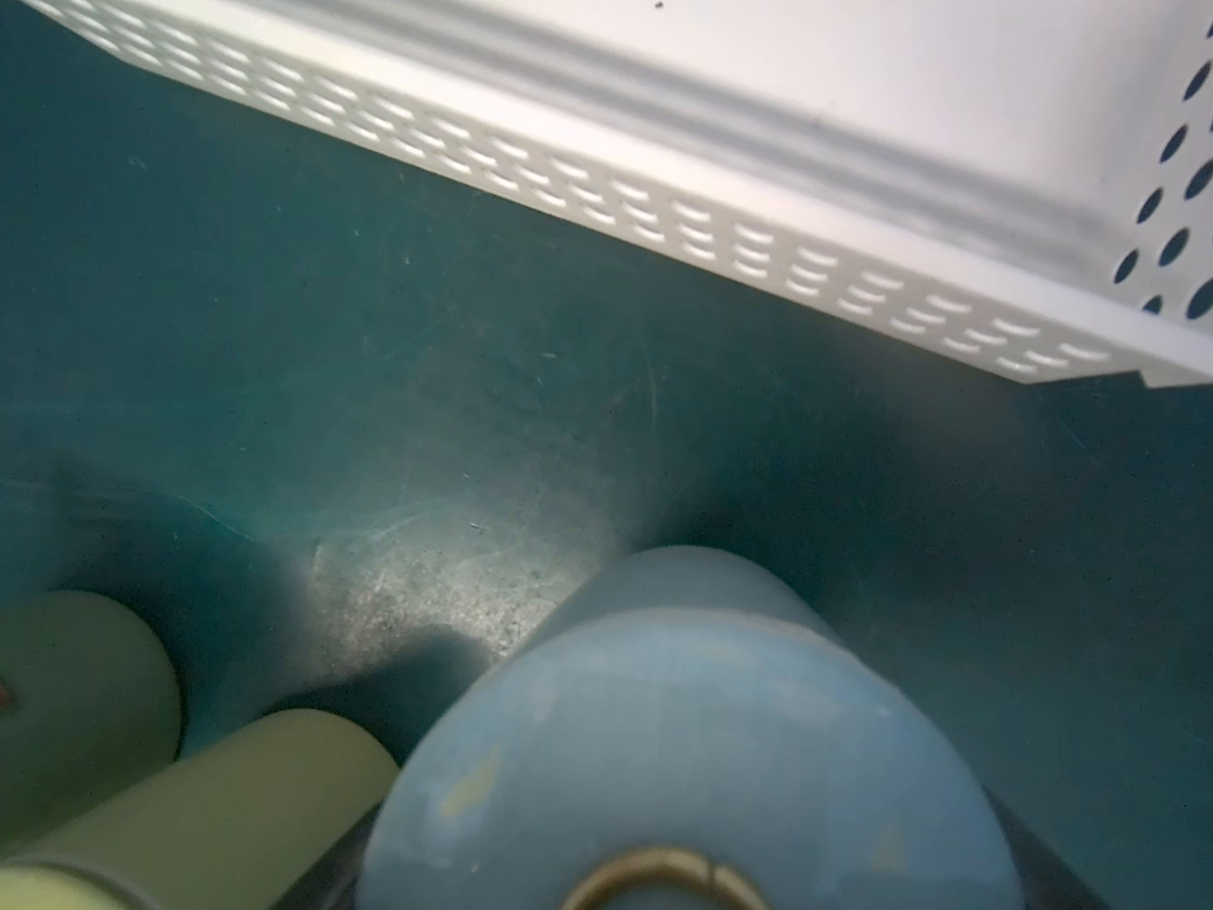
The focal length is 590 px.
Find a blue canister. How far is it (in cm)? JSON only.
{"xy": [685, 852], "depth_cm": 6.5}
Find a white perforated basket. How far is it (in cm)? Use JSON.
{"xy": [1165, 188], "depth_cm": 15.0}
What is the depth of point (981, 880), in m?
0.072
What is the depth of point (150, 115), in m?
0.198
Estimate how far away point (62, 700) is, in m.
0.168
